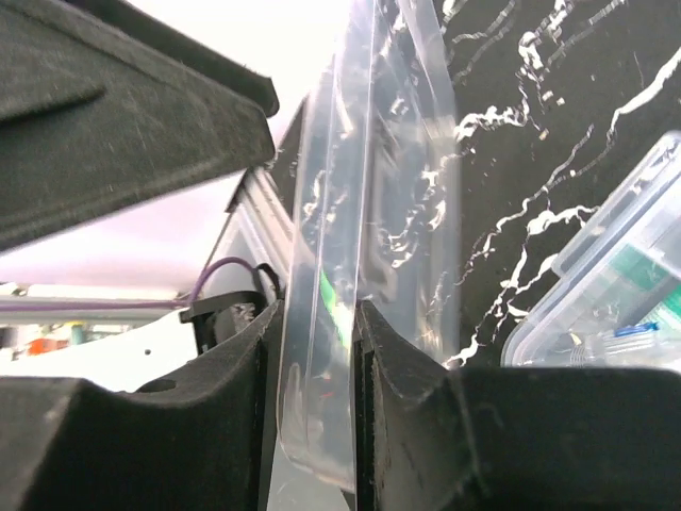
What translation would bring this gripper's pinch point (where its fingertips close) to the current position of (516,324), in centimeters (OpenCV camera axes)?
(13.3, 2.9, 14.7)

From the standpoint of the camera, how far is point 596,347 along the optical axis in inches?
5.66

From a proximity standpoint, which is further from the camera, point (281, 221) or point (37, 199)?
point (281, 221)

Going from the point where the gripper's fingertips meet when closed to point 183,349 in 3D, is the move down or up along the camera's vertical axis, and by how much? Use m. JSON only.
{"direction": "down", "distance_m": 0.055}

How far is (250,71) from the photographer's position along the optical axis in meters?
0.172

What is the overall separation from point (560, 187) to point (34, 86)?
0.292m

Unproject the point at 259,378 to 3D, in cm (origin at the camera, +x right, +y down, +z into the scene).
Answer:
(-1.8, 2.6, 9.1)

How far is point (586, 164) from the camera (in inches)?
10.69

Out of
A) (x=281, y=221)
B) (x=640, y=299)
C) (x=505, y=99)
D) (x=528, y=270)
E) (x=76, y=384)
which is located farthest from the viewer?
(x=281, y=221)

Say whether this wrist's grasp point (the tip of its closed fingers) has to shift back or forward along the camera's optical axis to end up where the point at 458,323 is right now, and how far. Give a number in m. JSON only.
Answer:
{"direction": "forward", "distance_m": 0.183}

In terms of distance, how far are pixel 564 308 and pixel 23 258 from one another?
25.72 inches

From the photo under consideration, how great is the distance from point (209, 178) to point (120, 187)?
0.71 inches

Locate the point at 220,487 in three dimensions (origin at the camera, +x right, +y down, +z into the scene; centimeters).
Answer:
(-1.9, 3.6, 6.6)

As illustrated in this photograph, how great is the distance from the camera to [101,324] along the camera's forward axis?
2.007 feet

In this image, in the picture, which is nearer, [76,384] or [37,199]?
[76,384]

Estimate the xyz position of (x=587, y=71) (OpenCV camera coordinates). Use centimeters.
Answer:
(16.5, -12.6, 27.7)

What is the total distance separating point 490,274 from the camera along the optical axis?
0.316 m

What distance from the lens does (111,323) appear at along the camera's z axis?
61.7 cm

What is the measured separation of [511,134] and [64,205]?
30.6 centimetres

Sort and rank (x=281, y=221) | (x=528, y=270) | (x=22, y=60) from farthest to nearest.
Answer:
(x=281, y=221), (x=528, y=270), (x=22, y=60)

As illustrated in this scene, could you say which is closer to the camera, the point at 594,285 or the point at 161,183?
the point at 161,183

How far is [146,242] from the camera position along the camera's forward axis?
62.8 centimetres

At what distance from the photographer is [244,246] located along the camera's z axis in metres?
0.618

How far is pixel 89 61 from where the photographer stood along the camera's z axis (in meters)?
0.080

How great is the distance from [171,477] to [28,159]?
0.070 m

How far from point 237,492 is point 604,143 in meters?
0.291

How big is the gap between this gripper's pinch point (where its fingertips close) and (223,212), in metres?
0.542
